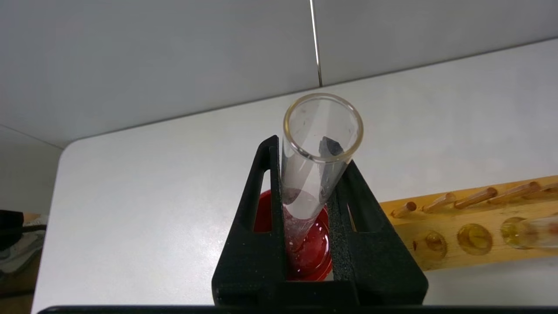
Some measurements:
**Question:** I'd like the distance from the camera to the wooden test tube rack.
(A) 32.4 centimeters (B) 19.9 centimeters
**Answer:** B

